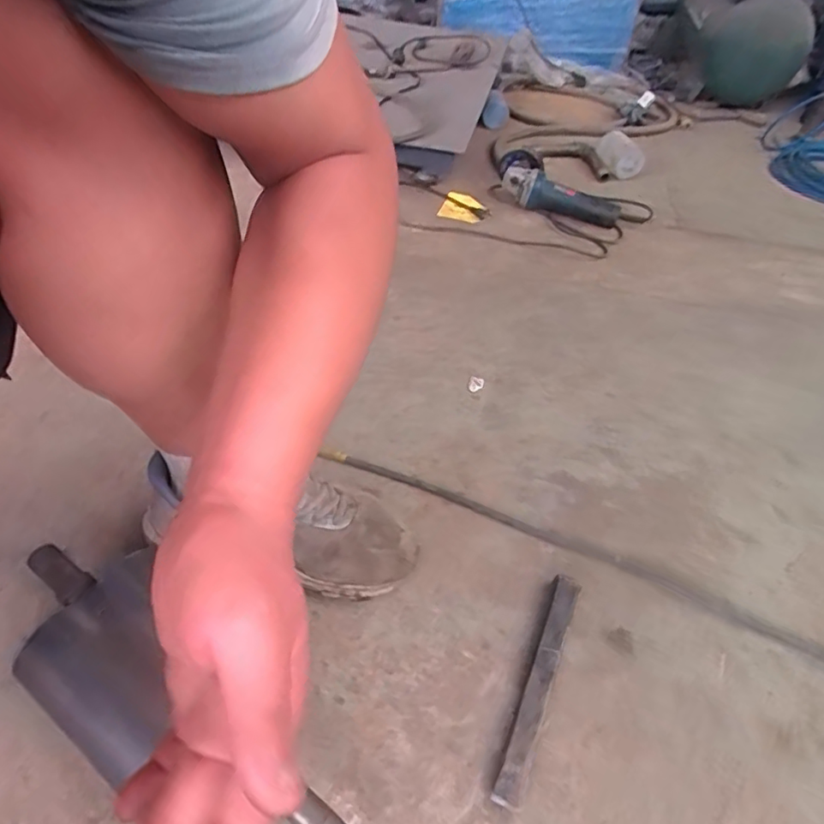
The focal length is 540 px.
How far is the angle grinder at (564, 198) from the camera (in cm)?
125.6
